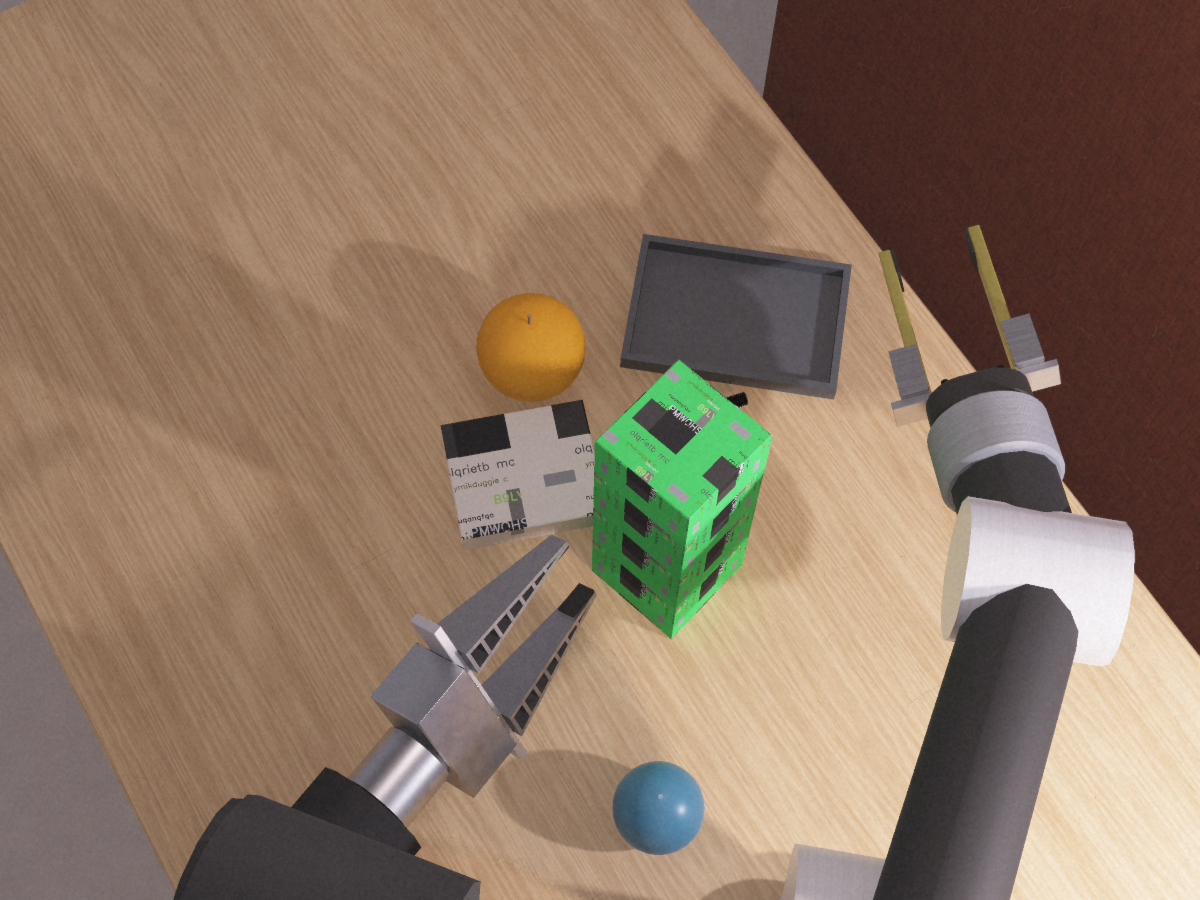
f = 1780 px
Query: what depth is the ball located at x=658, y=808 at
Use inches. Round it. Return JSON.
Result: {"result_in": 42}
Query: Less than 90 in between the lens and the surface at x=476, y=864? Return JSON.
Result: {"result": true}
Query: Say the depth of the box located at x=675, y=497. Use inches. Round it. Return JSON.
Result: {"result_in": 39}
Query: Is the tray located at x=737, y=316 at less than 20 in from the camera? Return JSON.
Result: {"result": false}
